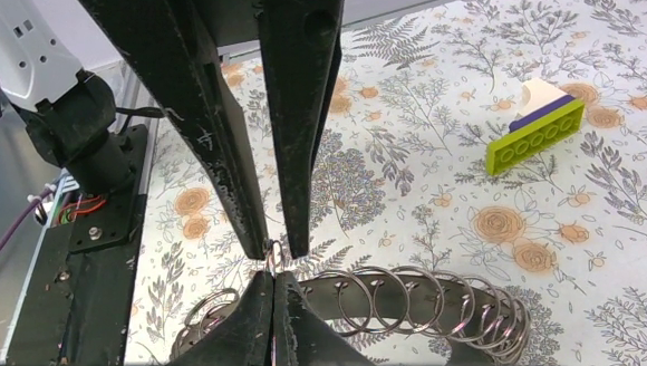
Tell me if point [302, 92] is nearer to the camera than 9 inches.
yep

Which is nearest the camera out of point [518, 222] and point [586, 365]?
The nearer one is point [586, 365].

Camera-to-point [190, 84] range?
Depth: 4.9 inches.

Which is at less depth: point [544, 29] or point [399, 174]?
Should be point [399, 174].

Need depth of point [438, 182] from the camera.
Estimated at 18.3 inches.

